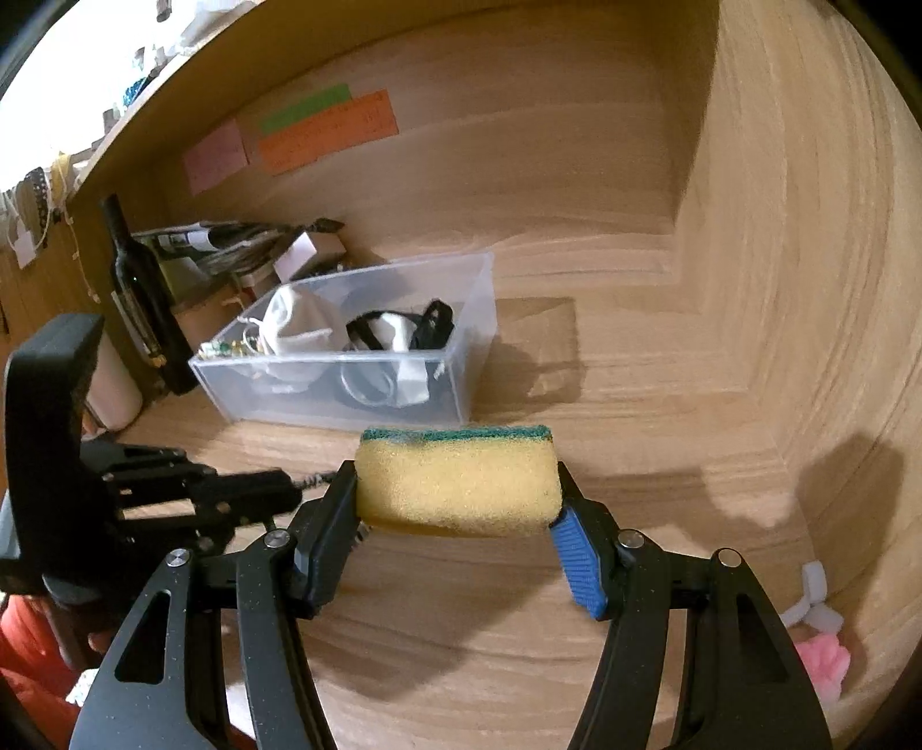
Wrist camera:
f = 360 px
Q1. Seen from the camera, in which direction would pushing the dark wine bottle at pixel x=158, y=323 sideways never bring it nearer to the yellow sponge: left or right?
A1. Left.

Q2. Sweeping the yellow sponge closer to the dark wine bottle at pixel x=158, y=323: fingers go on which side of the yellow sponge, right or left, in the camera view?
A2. Right.

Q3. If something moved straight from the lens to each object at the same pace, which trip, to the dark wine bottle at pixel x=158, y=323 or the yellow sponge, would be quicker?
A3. The yellow sponge.

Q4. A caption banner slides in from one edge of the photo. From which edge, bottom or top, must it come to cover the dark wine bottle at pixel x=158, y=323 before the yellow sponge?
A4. Top.

